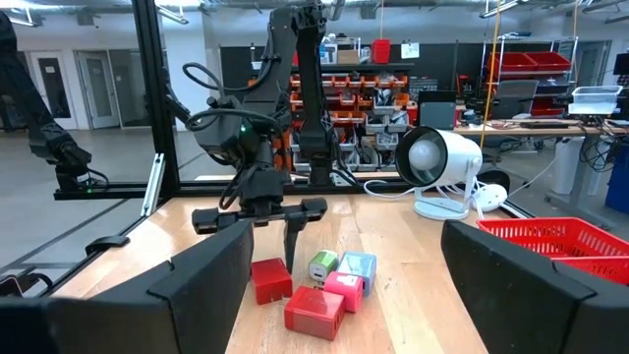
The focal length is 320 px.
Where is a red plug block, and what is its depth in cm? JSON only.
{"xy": [271, 280], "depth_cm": 37.6}
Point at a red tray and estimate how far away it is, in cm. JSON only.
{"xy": [548, 60], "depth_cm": 364.3}
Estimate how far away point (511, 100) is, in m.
3.043
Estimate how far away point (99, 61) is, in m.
4.632
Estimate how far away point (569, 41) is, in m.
4.141
